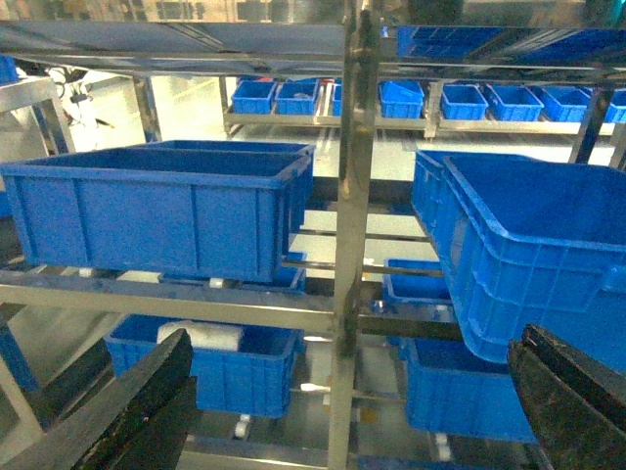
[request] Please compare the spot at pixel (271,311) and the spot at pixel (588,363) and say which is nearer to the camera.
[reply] the spot at pixel (588,363)
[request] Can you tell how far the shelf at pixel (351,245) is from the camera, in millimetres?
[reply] 522 millimeters
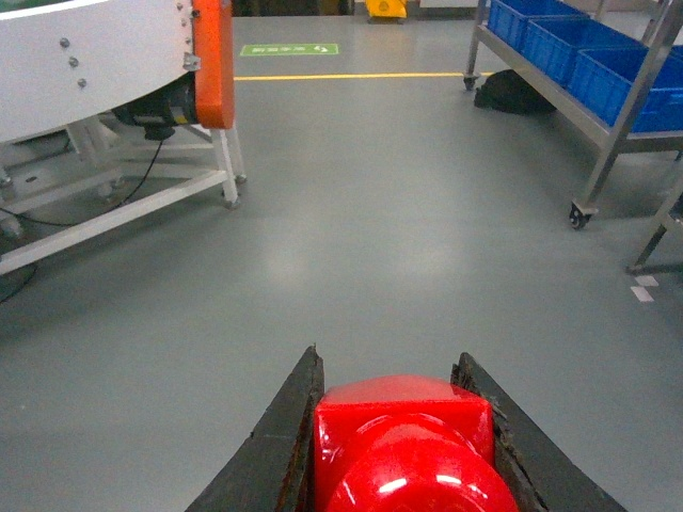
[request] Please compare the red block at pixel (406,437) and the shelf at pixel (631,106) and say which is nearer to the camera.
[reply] the red block
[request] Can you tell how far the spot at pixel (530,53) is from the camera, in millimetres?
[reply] 2010 millimeters
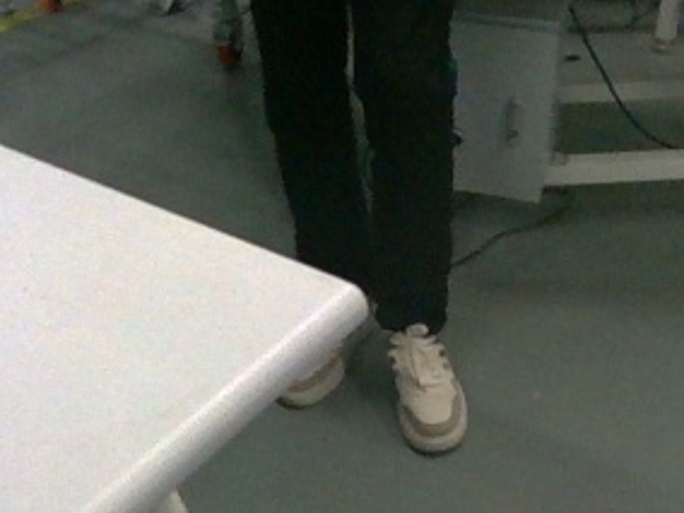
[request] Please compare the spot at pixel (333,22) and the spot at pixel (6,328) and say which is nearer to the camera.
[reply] the spot at pixel (6,328)
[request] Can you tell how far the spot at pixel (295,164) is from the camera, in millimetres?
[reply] 1514 millimeters
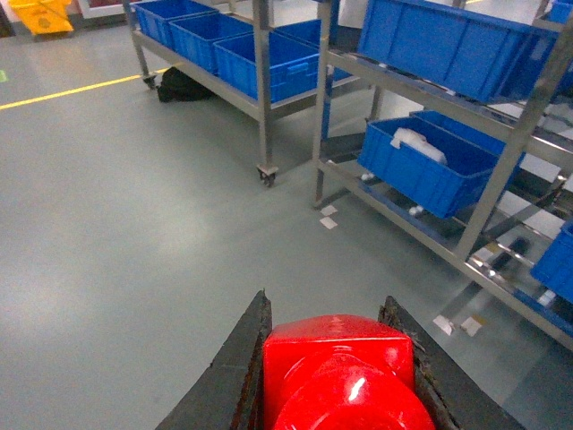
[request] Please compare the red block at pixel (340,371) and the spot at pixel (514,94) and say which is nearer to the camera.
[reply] the red block at pixel (340,371)
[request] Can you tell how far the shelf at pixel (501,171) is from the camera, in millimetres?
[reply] 845 millimeters
